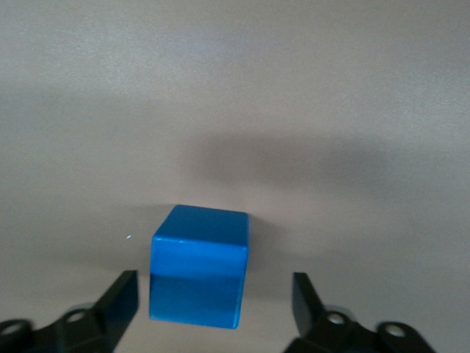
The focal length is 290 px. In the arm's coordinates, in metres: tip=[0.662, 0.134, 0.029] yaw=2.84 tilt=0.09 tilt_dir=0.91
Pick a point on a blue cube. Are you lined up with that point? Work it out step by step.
Blue cube: pixel (197, 265)
Where the gripper would land: (218, 281)
Error right in the image ≈ -0.007 m
Error up in the image ≈ 0.021 m
Image right, in the arm's axes = (cos(yaw), sin(yaw)) = (cos(2.84), sin(2.84)) = (-0.955, 0.297)
Image up, in the arm's axes = (-sin(yaw), cos(yaw)) = (-0.297, -0.955)
Move = error right * image right + error up * image up = -0.007 * (-0.955, 0.297) + 0.021 * (-0.297, -0.955) = (0.000, -0.022) m
Target = tip + move = (0.662, 0.134) + (0.000, -0.022) = (0.662, 0.112) m
Distance to move = sqrt(0.000^2 + (-0.022)^2) = 0.022 m
Lined up (within 0.02 m)? 0.022 >= 0.02, so no
